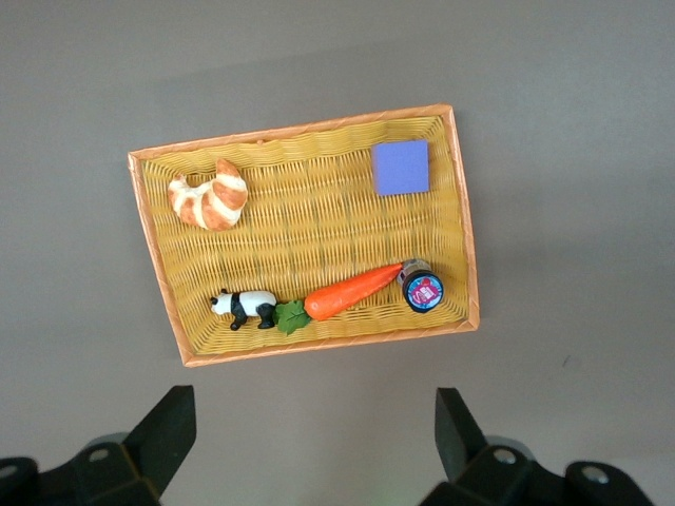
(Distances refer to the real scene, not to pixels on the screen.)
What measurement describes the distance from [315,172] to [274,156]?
0.192 ft

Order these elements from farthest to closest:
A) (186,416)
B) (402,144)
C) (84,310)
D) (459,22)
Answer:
(84,310), (459,22), (402,144), (186,416)

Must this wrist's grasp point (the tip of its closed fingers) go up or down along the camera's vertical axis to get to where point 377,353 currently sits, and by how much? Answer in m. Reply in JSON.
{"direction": "down", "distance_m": 0.079}

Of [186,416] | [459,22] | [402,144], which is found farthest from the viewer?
[459,22]

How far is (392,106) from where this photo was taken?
53.5cm

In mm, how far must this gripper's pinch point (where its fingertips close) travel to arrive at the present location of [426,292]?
345

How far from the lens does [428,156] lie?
52.4cm

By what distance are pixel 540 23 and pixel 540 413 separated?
1.801ft

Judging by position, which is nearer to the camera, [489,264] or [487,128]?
[487,128]

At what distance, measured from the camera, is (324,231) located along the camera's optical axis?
1.849 feet

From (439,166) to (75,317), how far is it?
1.831 feet

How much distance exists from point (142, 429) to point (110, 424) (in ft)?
2.055

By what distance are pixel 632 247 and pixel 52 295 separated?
0.832 m

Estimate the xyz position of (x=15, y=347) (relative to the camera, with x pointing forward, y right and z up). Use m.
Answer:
(0.604, -0.485, -0.134)

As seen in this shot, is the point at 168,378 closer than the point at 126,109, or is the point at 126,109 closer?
the point at 126,109

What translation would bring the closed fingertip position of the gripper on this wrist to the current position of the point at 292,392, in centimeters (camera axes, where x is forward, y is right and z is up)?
(45.1, -6.2, -14.2)

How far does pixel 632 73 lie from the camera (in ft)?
1.726

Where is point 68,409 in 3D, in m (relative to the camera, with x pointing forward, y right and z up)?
(0.623, -0.420, -0.234)

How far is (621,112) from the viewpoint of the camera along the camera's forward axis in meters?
0.535

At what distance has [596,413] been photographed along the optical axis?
0.619 meters

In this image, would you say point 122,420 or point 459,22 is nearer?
point 459,22

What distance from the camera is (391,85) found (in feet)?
1.742

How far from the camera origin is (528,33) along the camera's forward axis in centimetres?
51.8

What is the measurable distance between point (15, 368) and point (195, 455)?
301mm

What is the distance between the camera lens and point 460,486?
87mm

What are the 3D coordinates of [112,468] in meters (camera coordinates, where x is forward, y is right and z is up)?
(0.099, -0.056, -0.052)

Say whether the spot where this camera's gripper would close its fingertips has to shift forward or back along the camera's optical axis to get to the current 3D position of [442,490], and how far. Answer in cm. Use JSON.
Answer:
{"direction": "back", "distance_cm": 7.9}
